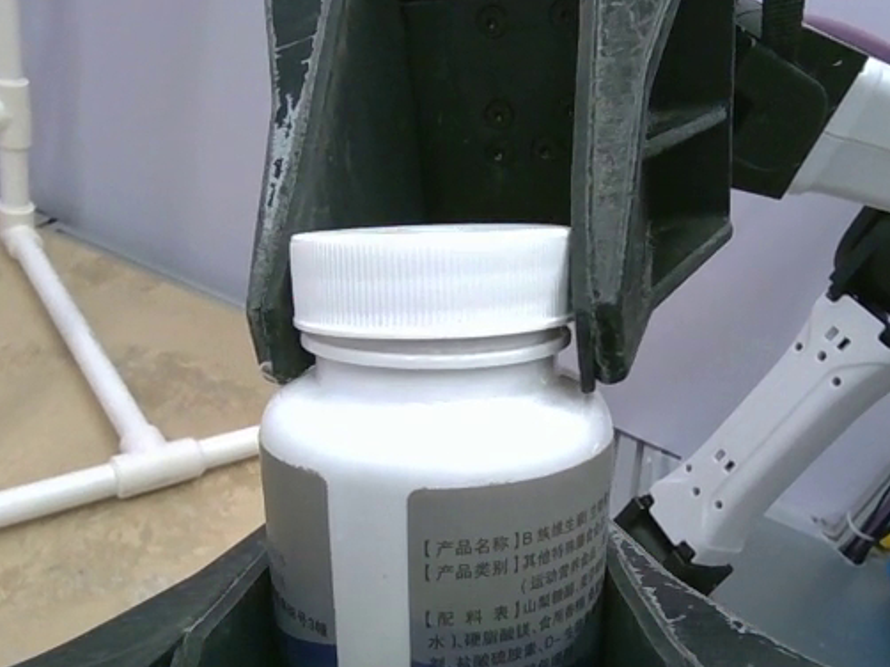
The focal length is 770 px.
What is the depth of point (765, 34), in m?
0.25
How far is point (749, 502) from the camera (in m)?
0.51
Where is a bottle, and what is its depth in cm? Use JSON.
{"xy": [435, 444], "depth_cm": 9.0}
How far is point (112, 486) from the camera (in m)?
0.58
